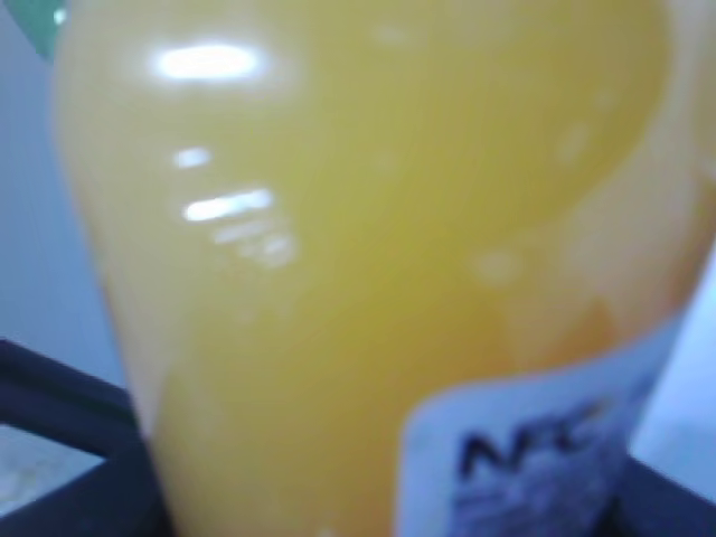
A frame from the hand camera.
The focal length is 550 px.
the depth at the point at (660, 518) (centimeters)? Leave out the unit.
6.4
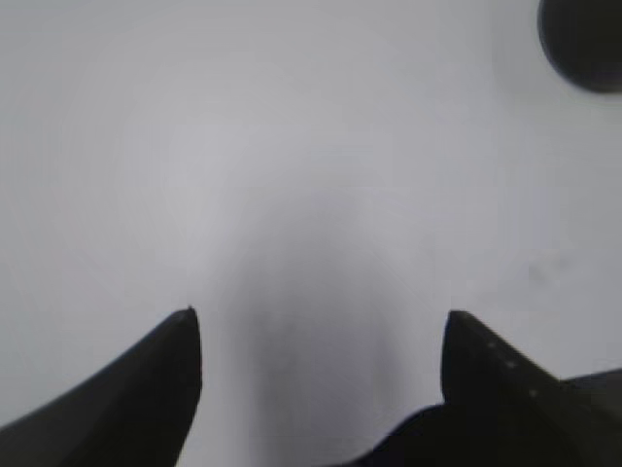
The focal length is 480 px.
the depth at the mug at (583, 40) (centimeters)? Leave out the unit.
29.5
